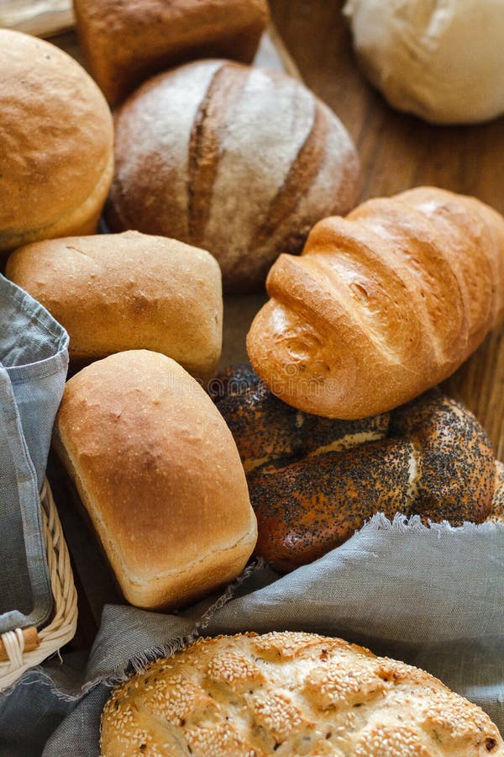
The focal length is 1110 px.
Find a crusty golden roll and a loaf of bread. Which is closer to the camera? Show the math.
Crusty golden roll: at (155, 476), depth ~ 75.3 cm
Loaf of bread: at (354, 468), depth ~ 84.7 cm
Depths: 75.3 < 84.7
Answer: crusty golden roll
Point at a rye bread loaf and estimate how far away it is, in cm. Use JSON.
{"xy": [230, 163], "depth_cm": 90.3}
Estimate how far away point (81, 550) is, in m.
0.86
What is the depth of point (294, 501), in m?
0.83
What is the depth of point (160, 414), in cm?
76.7
